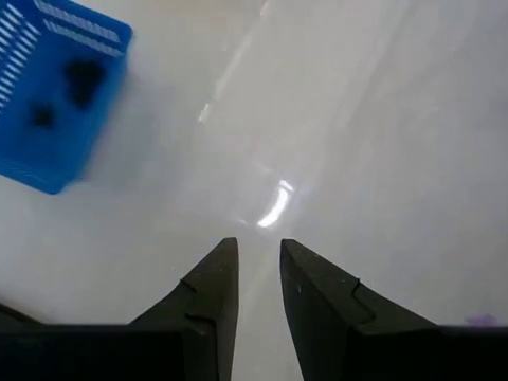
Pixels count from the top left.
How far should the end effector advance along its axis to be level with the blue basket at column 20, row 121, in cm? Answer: 22.8
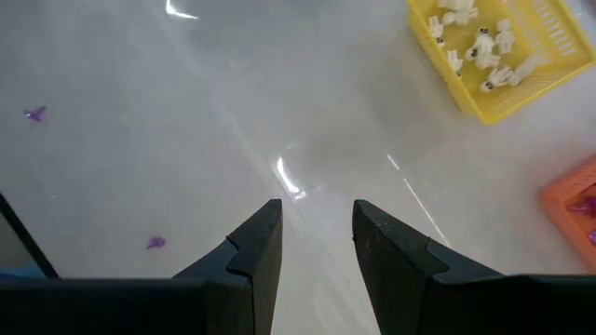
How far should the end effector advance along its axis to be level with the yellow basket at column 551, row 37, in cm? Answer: 22.4
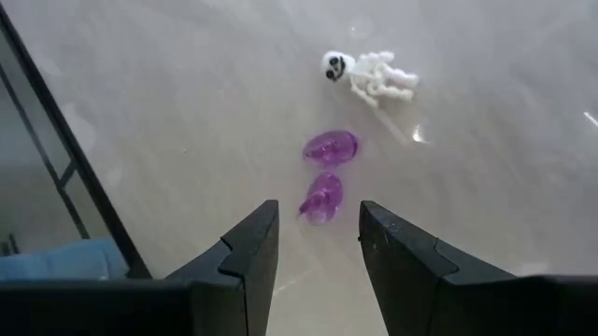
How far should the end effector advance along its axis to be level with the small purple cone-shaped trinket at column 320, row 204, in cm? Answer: 1.9
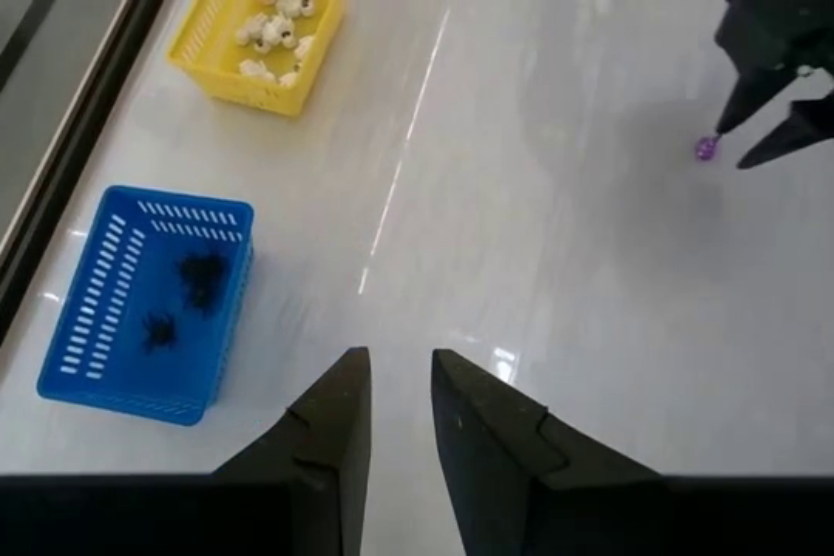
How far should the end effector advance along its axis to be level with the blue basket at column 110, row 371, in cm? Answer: 23.1
